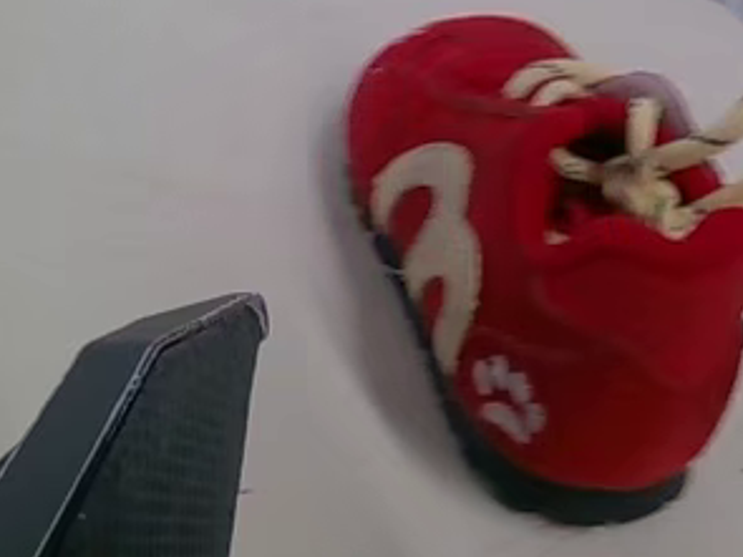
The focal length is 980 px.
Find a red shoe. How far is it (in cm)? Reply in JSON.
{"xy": [578, 293], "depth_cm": 17.7}
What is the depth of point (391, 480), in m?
0.207
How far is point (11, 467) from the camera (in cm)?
6.5
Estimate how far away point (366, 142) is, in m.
0.253
